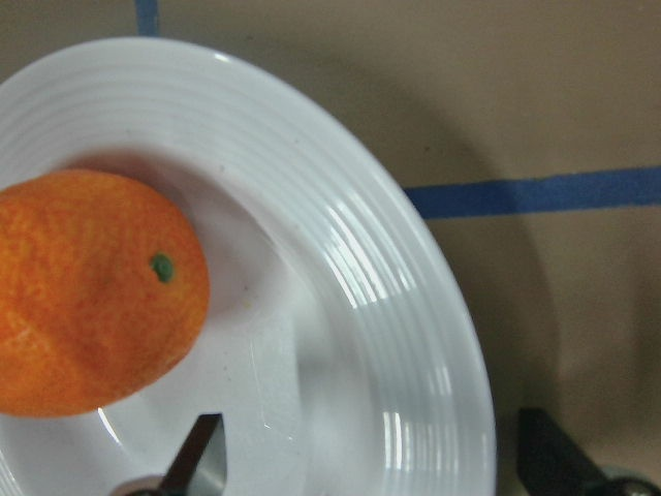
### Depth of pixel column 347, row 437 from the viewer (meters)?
0.148 m

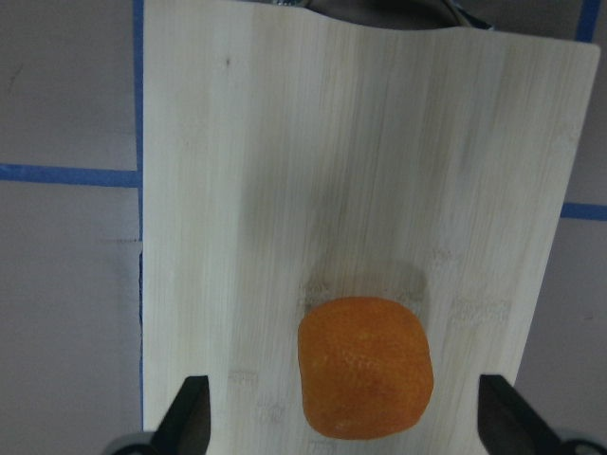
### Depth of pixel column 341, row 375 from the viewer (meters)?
0.192 m

